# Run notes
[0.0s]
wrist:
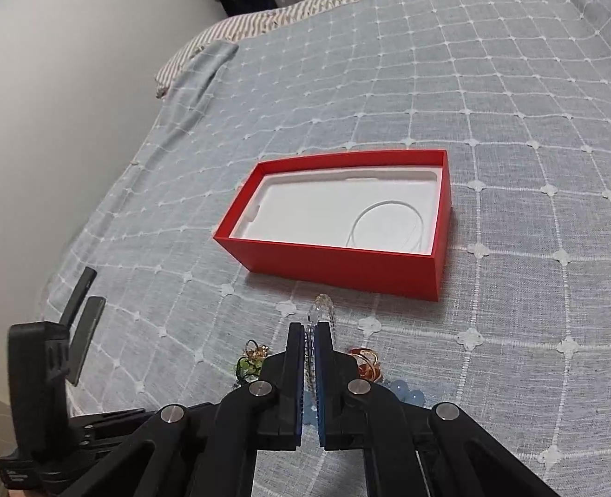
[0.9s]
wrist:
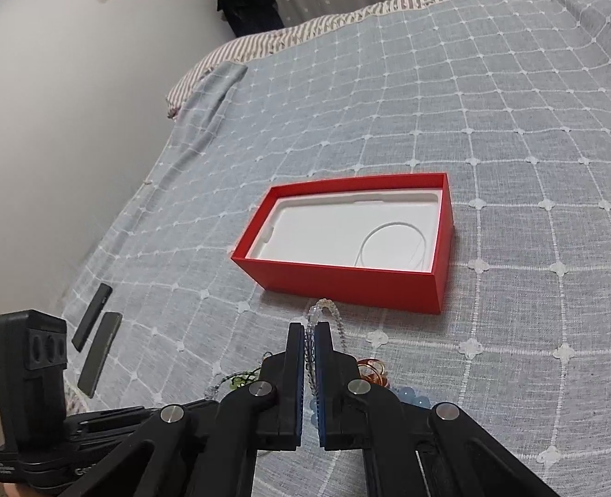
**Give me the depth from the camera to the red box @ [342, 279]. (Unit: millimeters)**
About 211 mm.

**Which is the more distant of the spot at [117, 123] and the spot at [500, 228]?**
The spot at [117, 123].

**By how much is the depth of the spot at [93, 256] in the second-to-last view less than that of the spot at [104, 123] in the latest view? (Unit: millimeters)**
750 mm.

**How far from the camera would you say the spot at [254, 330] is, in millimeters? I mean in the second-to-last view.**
About 237 mm.

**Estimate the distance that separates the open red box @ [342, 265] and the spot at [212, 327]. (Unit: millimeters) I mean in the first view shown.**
About 146 mm.

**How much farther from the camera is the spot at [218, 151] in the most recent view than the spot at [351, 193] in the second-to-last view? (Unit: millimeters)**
443 mm.

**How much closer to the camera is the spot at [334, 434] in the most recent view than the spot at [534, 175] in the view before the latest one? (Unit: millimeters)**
141 mm.

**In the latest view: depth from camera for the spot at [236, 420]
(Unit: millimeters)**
About 63 mm.

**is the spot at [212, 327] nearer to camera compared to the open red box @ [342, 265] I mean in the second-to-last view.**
No.

